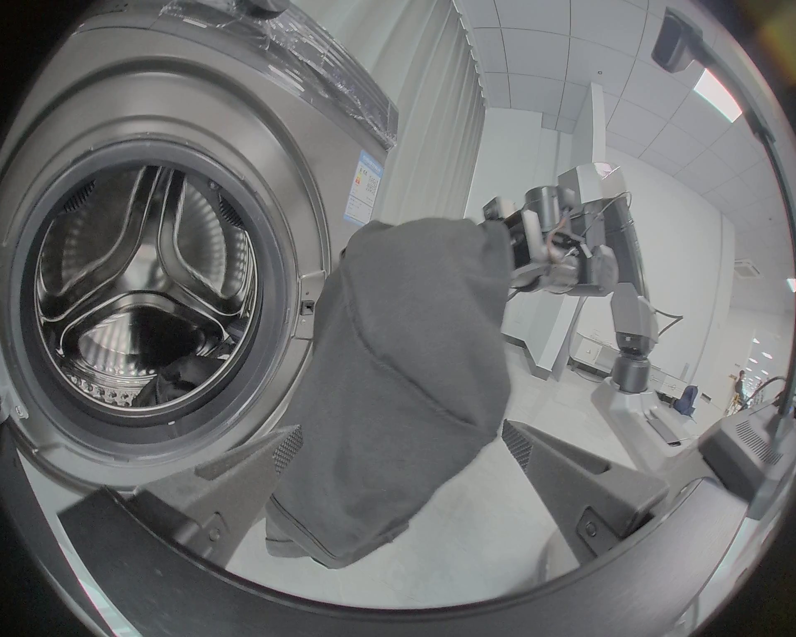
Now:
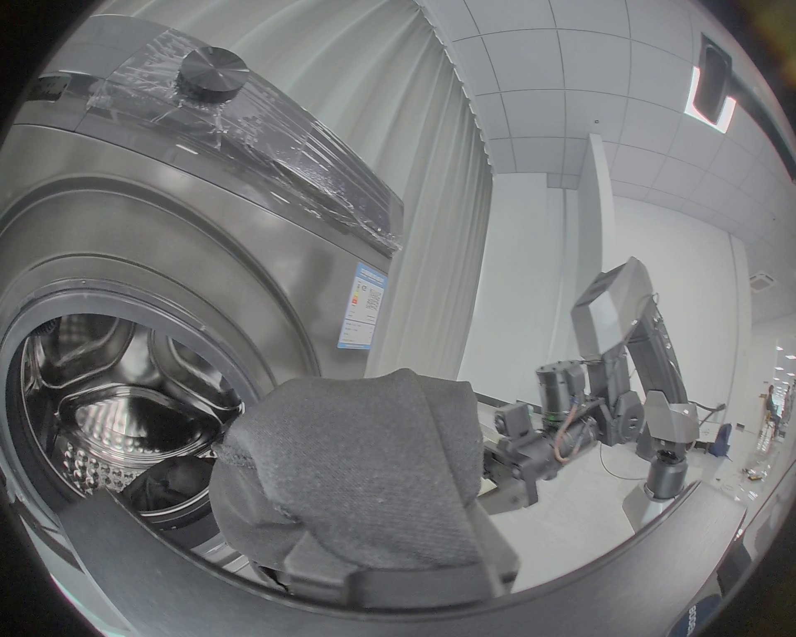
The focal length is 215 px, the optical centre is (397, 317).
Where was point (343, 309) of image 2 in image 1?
[348, 186]
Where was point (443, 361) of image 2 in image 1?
hidden
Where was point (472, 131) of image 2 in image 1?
[467, 61]
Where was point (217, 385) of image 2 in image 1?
[218, 290]
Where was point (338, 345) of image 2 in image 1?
[344, 216]
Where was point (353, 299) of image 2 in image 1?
[356, 179]
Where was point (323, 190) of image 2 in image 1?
[340, 87]
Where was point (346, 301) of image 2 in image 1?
[351, 180]
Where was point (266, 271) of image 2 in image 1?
[294, 142]
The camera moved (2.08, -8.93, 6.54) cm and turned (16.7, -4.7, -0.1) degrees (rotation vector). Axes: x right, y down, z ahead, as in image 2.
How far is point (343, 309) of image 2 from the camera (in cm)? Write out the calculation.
In image 1: (348, 186)
Lens distortion: too large to triangulate
Estimated depth ≈ 25.4 cm
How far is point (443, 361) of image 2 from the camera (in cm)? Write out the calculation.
In image 1: hidden, so can't triangulate
Estimated depth ≈ 187.7 cm
